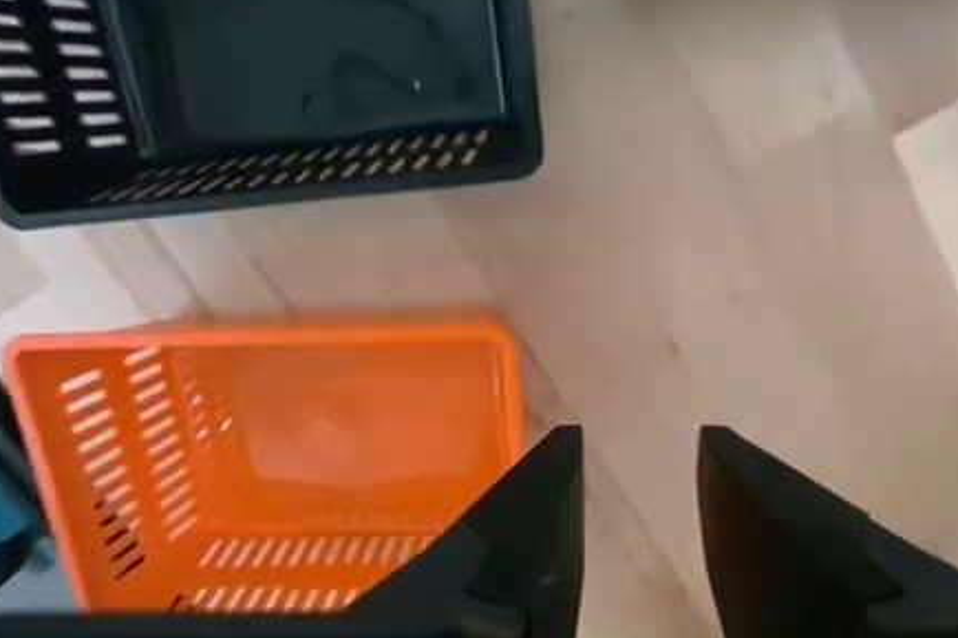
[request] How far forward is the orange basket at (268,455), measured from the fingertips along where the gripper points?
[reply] ~143 mm
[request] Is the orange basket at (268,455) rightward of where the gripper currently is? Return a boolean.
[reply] False
